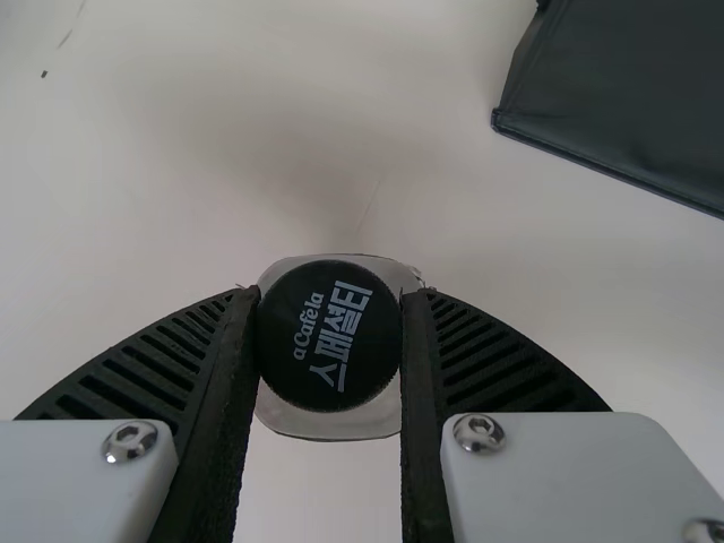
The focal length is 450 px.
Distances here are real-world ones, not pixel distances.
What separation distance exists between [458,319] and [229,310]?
0.06 metres

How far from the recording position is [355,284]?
10.9 cm

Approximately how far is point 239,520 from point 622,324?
285 millimetres

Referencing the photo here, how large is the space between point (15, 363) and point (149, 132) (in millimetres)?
190

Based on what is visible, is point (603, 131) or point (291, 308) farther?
point (603, 131)

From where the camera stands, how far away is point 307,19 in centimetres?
36.4

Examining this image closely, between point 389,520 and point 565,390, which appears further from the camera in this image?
point 389,520

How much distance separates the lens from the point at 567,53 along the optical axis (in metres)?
0.26

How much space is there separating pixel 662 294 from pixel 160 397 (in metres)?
0.34

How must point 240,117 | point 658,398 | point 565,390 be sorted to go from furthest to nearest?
point 240,117 > point 658,398 > point 565,390

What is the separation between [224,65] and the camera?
35.5 cm

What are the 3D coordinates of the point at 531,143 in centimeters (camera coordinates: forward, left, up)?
(33.1, -12.6, 9.6)

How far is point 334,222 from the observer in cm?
32.3

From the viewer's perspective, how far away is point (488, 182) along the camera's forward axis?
0.33 meters

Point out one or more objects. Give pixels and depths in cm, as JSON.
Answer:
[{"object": "bottle", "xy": [327, 335], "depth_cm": 10.8}]

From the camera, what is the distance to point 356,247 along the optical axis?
0.32 m

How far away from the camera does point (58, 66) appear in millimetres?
356

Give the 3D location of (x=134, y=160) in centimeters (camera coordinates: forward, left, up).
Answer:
(33.6, 17.4, 8.5)
